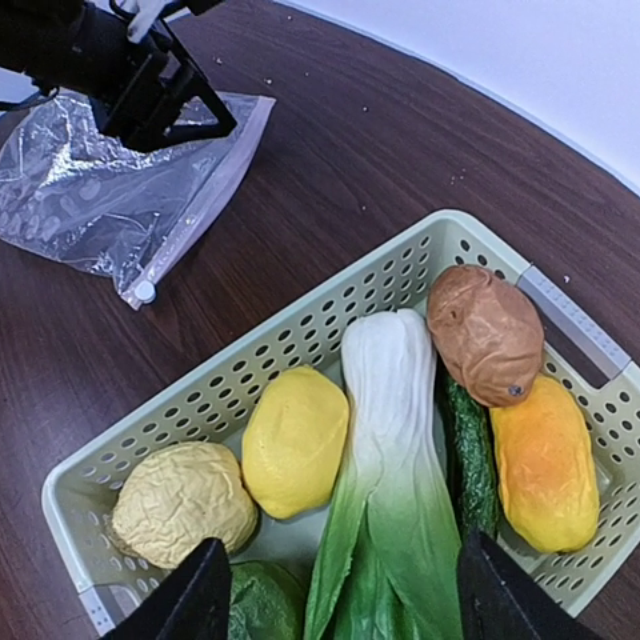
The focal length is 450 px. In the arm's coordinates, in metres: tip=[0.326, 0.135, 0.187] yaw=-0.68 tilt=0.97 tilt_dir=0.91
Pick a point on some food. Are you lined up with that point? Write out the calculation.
Food: at (484, 326)
Spot straight below the gripper: (350, 564)
Gap right in the image ≈ 0.071 m
Gap up in the image ≈ 0.110 m
Image right, in the arm's axes = (cos(yaw), sin(yaw)) = (cos(-0.68), sin(-0.68)) = (0.778, -0.629)
Image up, in the arm's axes = (-sin(yaw), cos(yaw)) = (0.629, 0.778)
Move = gap right × image right + gap up × image up = 0.071 × (0.778, -0.629) + 0.110 × (0.629, 0.778) = (0.124, 0.041) m
Target = tip + move = (0.326, 0.135) + (0.124, 0.041) = (0.450, 0.176) m
Distance to move = √(0.124² + 0.041²) = 0.131 m
Lined up (within 0.02 m)? 0.131 ≥ 0.02, so no
